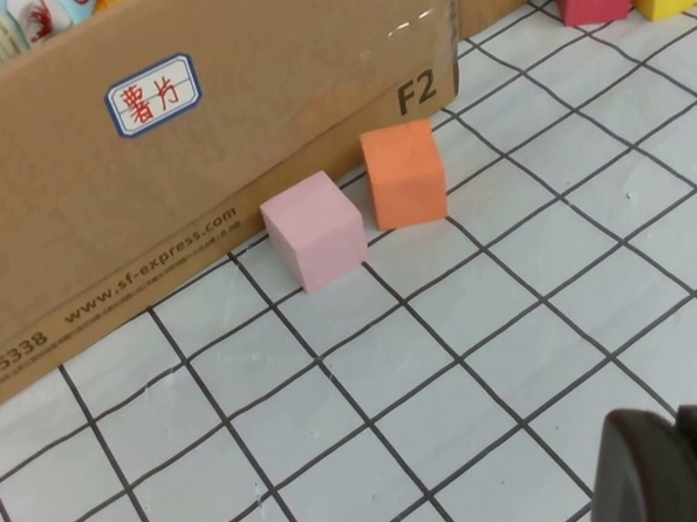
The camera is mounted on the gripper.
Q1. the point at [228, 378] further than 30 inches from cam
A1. No

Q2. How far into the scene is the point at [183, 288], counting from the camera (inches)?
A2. 16.1

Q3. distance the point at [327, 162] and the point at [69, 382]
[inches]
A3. 6.5

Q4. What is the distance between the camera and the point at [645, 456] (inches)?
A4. 3.8

